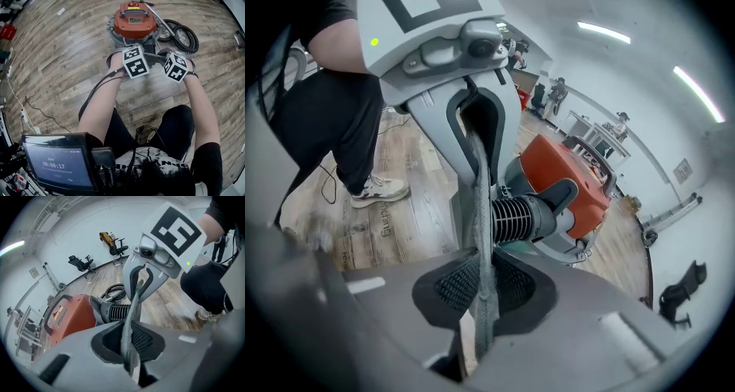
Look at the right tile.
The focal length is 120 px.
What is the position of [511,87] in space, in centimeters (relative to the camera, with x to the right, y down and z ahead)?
(1.9, -9.7, 8.7)

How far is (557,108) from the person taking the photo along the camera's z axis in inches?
120.18

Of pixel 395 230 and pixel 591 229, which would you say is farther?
pixel 395 230

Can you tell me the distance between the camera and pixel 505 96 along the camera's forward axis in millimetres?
89

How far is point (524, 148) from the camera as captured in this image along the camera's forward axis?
4.143ft

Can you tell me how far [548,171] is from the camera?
16.4 centimetres

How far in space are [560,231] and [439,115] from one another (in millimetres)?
204

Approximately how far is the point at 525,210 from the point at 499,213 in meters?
0.032

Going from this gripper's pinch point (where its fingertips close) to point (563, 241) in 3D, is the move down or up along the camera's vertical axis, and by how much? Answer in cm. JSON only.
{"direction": "down", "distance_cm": 3.3}

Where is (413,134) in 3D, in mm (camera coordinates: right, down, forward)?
(-601, -442, 754)

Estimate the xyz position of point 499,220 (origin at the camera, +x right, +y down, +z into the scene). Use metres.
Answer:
(0.009, 0.031, 0.115)

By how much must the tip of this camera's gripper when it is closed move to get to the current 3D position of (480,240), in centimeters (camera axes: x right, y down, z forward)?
(-0.2, -0.6, 0.0)

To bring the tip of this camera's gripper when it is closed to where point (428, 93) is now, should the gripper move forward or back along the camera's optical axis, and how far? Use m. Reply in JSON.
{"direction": "back", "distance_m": 0.038}

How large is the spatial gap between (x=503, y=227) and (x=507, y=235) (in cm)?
1.3

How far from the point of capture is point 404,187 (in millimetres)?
445

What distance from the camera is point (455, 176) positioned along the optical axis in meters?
0.653

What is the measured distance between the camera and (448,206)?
52.8 centimetres

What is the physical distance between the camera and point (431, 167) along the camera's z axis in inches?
24.85

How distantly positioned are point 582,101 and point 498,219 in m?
4.855

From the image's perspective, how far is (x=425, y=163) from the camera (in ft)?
2.076

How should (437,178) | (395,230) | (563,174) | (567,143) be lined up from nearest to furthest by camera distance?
(563,174) → (567,143) → (395,230) → (437,178)

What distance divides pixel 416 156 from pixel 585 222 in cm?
83.2

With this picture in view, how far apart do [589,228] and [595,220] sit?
0.019m

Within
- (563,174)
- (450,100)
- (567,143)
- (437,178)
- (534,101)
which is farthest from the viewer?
(534,101)

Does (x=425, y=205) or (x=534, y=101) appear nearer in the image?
(x=425, y=205)

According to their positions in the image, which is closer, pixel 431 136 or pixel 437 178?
pixel 431 136

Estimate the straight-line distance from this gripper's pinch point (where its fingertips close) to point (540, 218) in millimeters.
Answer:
70
